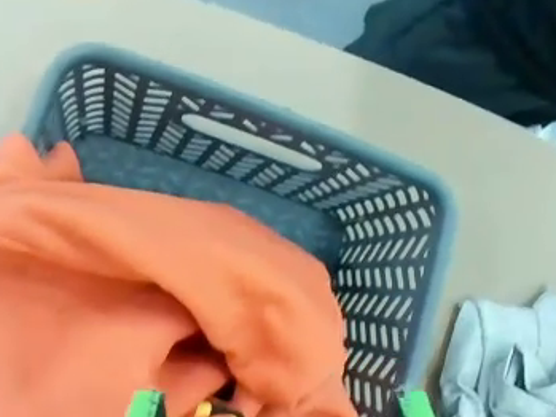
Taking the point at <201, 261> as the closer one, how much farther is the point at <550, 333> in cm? 24.9
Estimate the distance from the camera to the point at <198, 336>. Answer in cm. 21.3
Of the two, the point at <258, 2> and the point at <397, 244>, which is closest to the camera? point at <397, 244>
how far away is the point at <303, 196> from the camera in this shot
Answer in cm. 39.0
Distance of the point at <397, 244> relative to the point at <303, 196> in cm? 7.7
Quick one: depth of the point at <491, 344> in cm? 42.6
